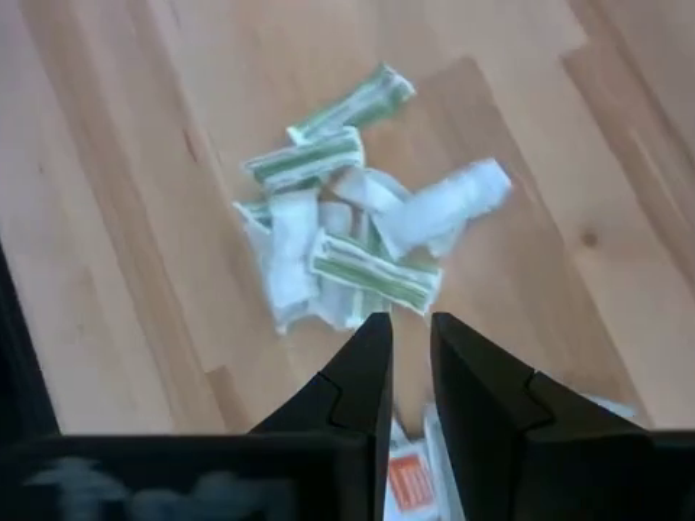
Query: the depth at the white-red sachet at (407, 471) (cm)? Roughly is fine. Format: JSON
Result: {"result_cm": 19}
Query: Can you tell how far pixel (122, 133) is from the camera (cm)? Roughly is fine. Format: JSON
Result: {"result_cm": 26}
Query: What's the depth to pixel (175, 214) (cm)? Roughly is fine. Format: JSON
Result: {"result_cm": 24}
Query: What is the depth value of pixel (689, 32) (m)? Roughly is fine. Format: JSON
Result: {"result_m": 0.17}
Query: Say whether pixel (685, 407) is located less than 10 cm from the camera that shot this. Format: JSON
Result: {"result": false}
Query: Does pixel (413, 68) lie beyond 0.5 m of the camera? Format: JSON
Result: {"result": false}
